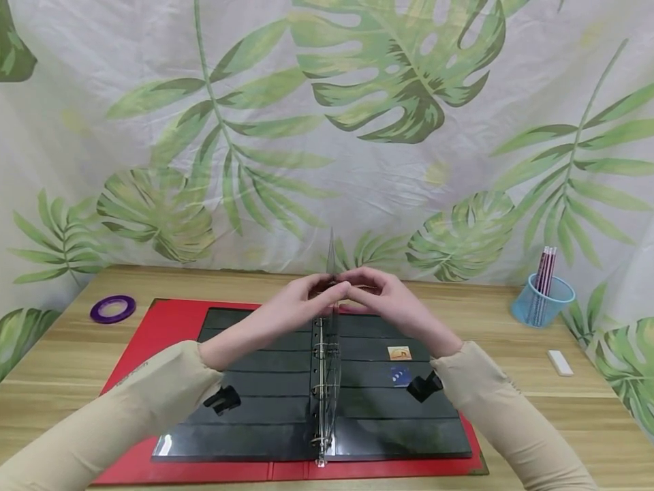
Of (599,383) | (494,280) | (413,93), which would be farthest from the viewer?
(494,280)

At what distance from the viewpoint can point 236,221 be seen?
0.643m

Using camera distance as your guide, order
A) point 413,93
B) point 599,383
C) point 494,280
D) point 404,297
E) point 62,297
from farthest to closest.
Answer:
point 494,280 > point 62,297 > point 599,383 > point 413,93 > point 404,297

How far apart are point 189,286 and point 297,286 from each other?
0.421 metres

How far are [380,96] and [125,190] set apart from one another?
0.488 metres

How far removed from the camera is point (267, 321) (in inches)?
13.55

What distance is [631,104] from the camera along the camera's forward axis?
1.693 ft

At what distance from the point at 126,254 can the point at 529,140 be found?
0.856 meters

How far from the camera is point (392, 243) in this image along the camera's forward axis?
2.304 feet

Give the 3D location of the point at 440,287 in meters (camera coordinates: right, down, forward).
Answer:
(0.289, 0.119, 0.820)

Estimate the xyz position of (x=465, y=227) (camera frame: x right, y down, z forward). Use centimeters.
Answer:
(29.7, -4.2, 68.9)

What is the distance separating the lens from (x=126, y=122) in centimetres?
49.5

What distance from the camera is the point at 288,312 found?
353 millimetres

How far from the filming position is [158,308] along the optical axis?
2.054ft

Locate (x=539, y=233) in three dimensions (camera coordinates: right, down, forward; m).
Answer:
(0.456, -0.029, 0.685)

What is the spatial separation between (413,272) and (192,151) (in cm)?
52.0

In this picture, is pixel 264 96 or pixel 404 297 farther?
pixel 264 96

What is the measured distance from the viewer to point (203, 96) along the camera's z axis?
51.7 centimetres

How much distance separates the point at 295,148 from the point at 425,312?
0.377 metres

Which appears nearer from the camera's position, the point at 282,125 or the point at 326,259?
the point at 282,125

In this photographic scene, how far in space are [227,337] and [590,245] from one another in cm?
72.5

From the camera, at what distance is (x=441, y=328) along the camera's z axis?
37.9 cm

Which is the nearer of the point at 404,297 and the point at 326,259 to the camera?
the point at 404,297
